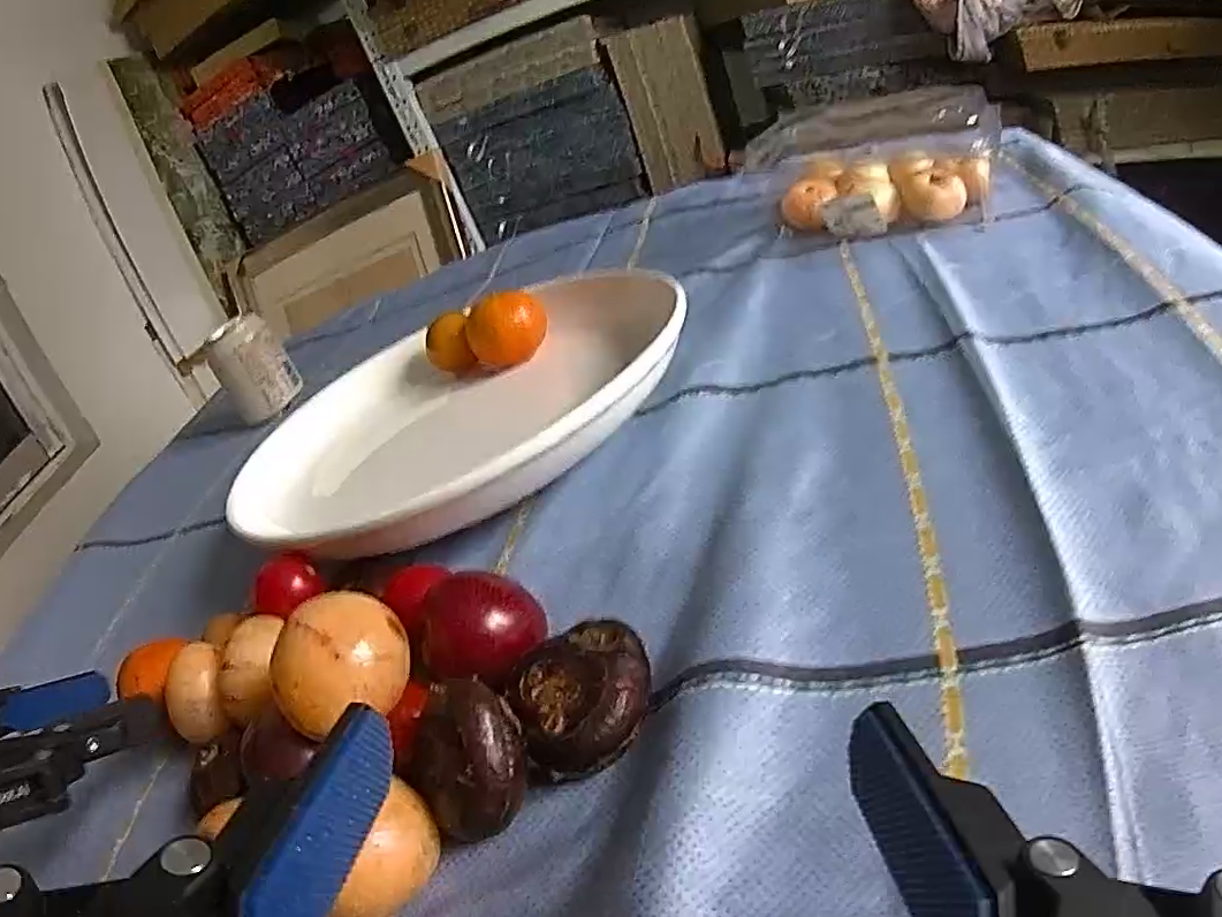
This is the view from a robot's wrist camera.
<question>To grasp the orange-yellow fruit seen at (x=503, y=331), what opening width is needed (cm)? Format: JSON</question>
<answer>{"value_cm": 4.8}</answer>
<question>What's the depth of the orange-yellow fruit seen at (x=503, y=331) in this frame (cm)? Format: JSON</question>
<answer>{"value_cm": 40.1}</answer>
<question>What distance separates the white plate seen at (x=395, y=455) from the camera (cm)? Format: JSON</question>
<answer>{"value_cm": 38.0}</answer>
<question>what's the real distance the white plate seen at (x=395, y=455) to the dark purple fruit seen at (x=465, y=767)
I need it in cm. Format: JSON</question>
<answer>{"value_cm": 25.1}</answer>
